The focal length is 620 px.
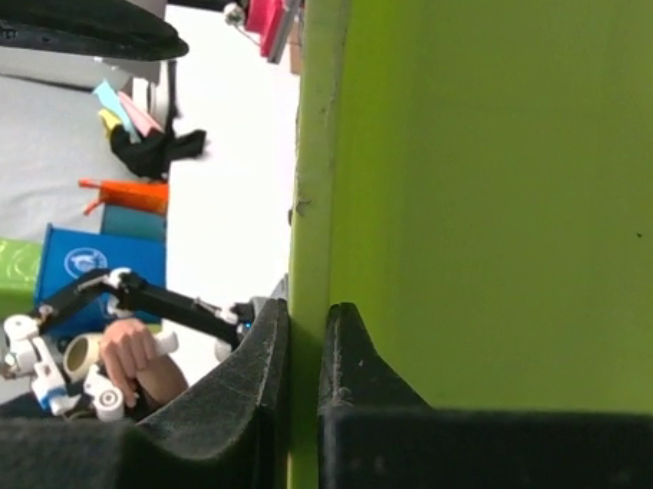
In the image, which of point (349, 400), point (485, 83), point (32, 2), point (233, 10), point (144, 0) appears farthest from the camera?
point (233, 10)

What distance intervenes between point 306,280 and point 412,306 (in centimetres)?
6.0

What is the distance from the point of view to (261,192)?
290.8 cm

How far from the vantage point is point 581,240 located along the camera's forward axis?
183mm

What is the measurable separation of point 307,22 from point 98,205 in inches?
115.80

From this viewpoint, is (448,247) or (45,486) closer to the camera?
(45,486)

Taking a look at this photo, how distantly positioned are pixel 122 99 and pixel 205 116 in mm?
454

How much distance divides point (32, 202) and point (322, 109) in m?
3.224

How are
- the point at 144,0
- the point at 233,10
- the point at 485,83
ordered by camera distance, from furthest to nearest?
the point at 233,10 > the point at 144,0 > the point at 485,83

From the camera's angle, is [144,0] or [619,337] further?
[144,0]

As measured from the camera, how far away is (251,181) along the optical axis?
9.571ft

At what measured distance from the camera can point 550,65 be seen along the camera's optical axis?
0.180 meters

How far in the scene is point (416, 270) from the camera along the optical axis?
0.595ft

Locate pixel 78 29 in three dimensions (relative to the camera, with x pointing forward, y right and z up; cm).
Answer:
(12.1, -4.8, 4.2)

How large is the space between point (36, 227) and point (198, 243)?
857mm

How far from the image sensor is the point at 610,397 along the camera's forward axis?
7.35 inches

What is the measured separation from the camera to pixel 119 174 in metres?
3.187

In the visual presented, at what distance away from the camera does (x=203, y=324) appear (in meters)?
1.018

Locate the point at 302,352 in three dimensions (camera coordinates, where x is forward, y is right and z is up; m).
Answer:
(0.105, -0.004, -0.018)

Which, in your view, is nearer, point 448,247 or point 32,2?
point 32,2

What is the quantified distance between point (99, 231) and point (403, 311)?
278.1 cm

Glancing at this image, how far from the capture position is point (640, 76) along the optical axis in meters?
0.181

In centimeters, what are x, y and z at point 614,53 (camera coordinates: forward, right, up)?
(18.0, 8.5, 5.6)
